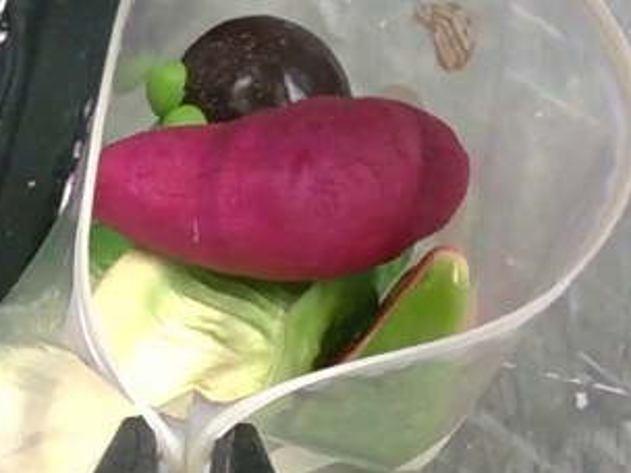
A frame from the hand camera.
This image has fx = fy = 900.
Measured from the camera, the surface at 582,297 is four hundred fifty-eight millimetres away.
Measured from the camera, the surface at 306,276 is two hundred fifty-four millimetres away.
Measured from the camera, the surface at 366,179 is two hundred forty-three millimetres away.
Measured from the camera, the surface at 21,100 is four hundred twenty-seven millimetres away.
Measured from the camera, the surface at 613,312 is four hundred fifty-nine millimetres away.
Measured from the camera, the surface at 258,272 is two hundred forty-nine millimetres away.
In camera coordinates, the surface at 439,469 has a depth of four hundred thirty-four millimetres.
